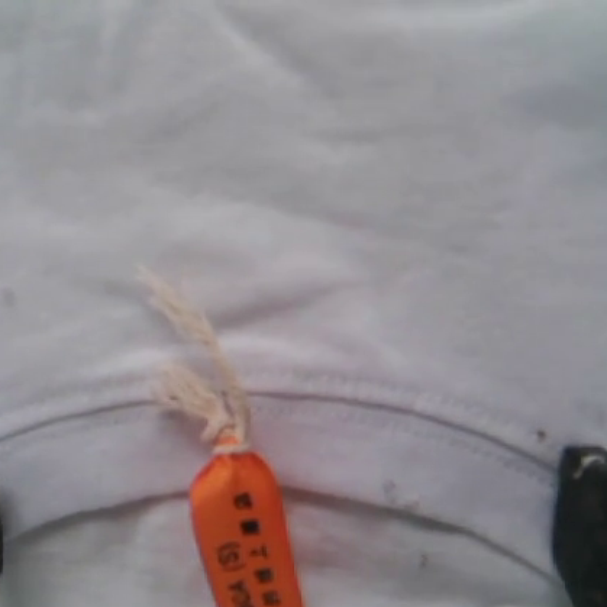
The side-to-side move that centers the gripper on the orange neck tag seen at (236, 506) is 0.6 cm to the left.
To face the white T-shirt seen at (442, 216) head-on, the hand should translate 2.7 cm to the right and 4.6 cm up.
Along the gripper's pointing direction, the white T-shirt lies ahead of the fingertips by 1.4 cm.
